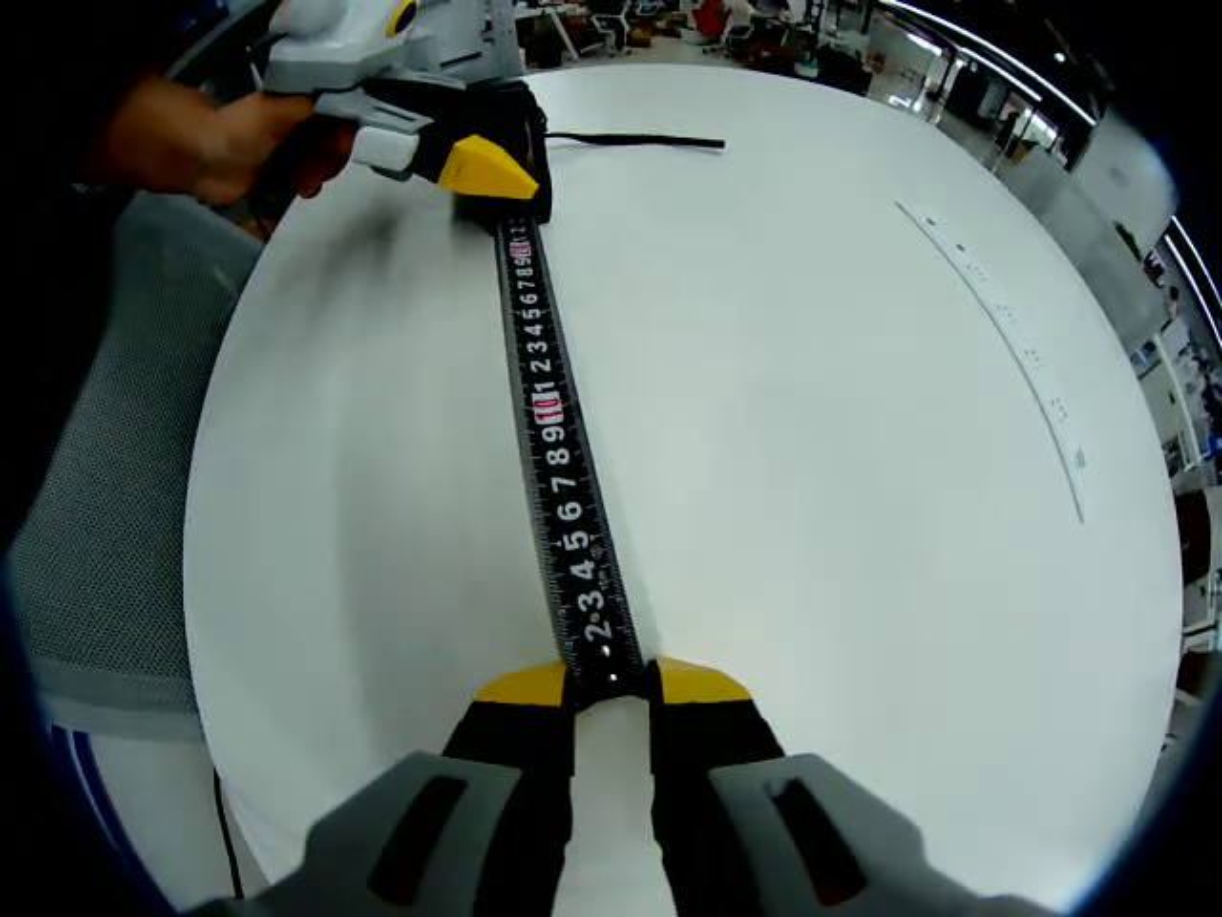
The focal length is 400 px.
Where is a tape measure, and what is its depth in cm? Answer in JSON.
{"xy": [592, 619], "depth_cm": 11.0}
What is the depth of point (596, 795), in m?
0.11
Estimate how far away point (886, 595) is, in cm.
13.1
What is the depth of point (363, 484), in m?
0.15
